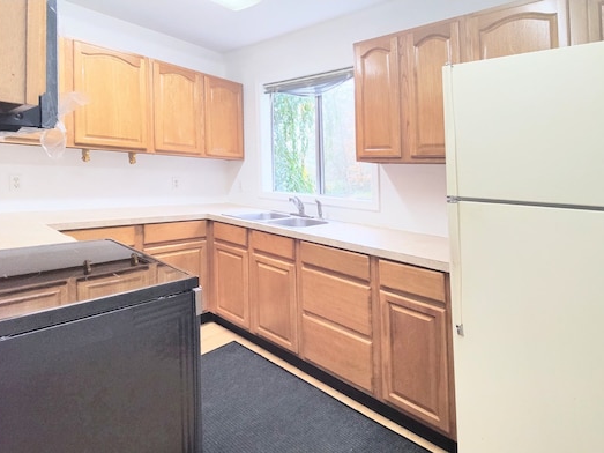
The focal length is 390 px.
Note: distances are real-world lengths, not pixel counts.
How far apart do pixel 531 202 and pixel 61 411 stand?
53.4 inches

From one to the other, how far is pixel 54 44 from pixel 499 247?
1.32 m

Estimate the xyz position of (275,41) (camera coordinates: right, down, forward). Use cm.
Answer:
(-23, -157, 332)

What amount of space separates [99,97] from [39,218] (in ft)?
2.97

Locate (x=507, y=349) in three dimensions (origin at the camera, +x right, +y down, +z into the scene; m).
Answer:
(0.69, 0.41, 1.33)

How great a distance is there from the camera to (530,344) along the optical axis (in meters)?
1.28

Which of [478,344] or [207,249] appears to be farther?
[207,249]

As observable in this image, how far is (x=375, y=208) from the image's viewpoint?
266 cm

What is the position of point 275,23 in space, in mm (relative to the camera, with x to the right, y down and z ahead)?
(-203, -1539, 2984)

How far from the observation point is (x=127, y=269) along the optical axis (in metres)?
1.06

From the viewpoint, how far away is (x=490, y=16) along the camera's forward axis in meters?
1.75

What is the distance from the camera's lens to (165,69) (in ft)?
9.90

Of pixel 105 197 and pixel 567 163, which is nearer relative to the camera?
pixel 567 163

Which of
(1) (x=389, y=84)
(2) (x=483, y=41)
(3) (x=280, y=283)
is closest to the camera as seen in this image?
(2) (x=483, y=41)

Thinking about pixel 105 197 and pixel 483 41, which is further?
pixel 105 197

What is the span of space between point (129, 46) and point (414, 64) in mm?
2299

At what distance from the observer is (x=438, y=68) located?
1913 millimetres

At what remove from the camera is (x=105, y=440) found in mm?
810

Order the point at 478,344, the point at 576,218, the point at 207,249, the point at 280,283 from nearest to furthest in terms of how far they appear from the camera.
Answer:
the point at 576,218, the point at 478,344, the point at 280,283, the point at 207,249

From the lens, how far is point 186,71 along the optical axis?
3.15 metres

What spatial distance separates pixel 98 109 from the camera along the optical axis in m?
2.68

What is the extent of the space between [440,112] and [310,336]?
141 centimetres

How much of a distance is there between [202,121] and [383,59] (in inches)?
68.3
